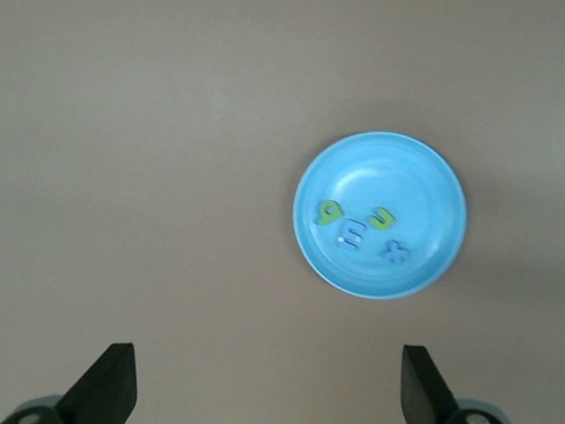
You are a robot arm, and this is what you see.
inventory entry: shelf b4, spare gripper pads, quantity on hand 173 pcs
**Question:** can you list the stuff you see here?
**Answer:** a blue plate, four small foam-like pieces, gripper fingers

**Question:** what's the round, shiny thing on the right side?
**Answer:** a blue plate

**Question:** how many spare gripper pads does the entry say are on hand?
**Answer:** the entry says there are 173 pcs on hand.

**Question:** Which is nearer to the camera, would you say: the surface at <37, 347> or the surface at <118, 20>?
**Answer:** Of the two, the surface at <37, 347> and the surface at <118, 20>, the one nearest the camera is the surface at <118, 20>.

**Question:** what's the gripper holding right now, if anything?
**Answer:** nothing

